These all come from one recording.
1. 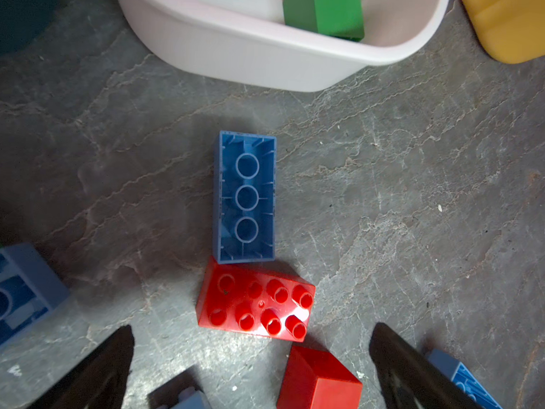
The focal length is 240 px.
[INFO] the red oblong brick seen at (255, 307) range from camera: 13.3 centimetres
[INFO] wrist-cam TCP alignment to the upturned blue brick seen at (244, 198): Left: 0.3 centimetres, then up: 2.9 centimetres
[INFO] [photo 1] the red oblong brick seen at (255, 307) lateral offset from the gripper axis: Right: 0.3 centimetres
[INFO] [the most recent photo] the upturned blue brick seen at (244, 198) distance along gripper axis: 5.8 centimetres
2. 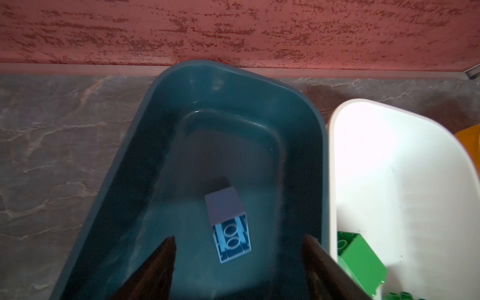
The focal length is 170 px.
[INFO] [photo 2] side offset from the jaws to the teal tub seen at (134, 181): Left: 8.6 centimetres
